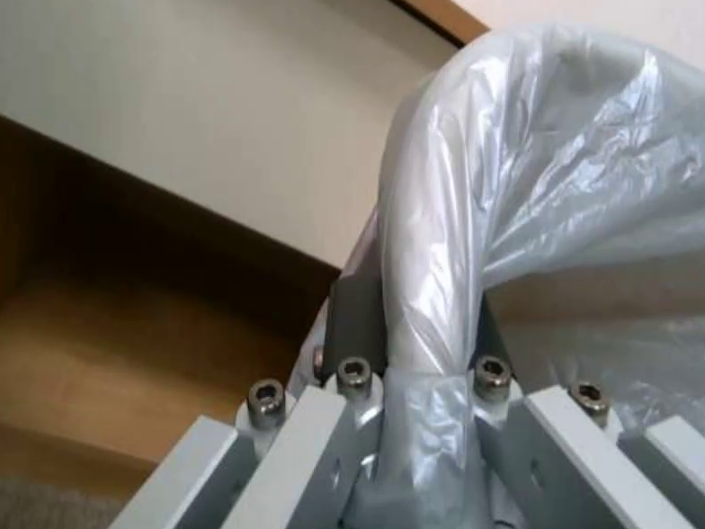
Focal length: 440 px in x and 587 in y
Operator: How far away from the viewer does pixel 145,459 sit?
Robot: Around 398 mm.
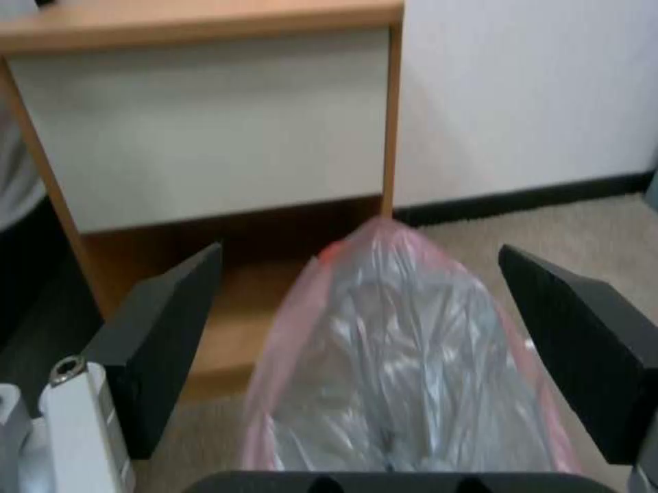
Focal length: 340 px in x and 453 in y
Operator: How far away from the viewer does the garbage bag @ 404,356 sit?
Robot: Around 245 mm.
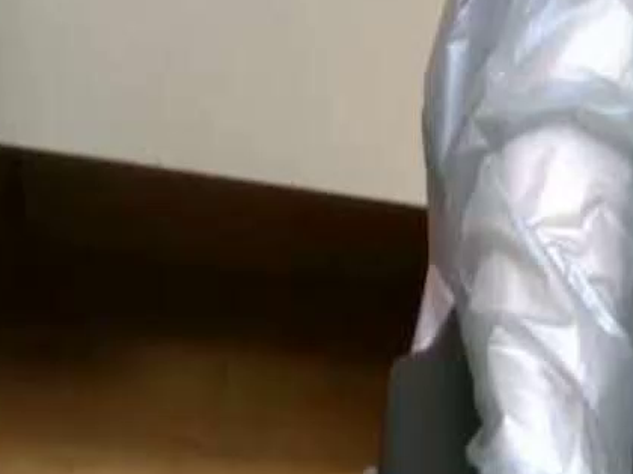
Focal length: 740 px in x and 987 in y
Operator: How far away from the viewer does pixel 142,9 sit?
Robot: Around 320 mm.
